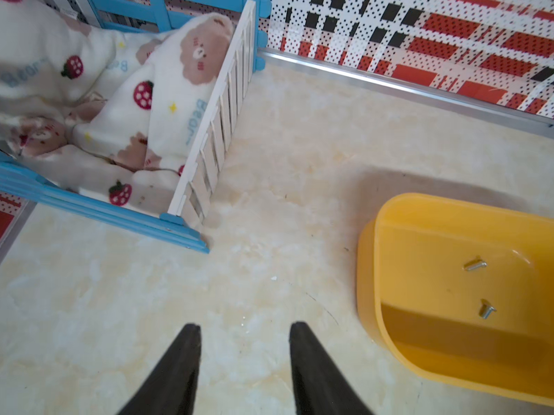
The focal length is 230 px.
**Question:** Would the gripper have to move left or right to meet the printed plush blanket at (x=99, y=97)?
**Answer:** Hmm, left.

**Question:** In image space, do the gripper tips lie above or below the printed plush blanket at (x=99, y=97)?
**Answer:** In the picture, the gripper tips are below the printed plush blanket at (x=99, y=97).

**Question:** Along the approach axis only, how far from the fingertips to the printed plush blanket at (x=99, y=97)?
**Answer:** The printed plush blanket at (x=99, y=97): 30.1 centimetres.

